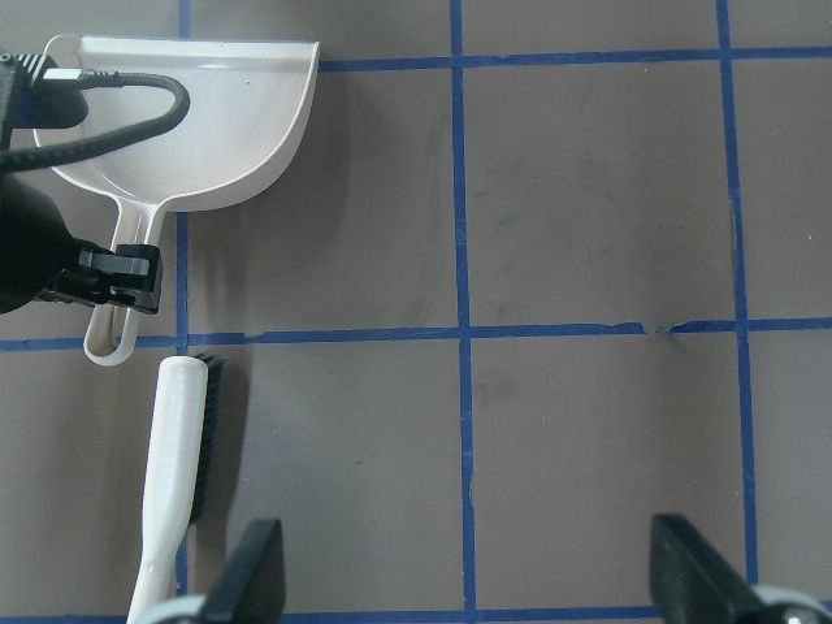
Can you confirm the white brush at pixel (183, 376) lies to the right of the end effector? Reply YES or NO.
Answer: NO
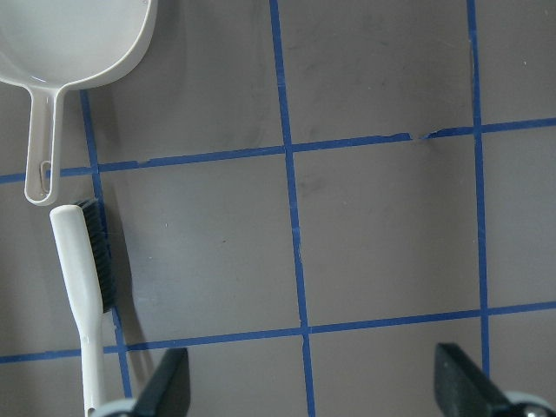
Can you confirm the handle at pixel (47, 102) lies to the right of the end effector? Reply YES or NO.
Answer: NO
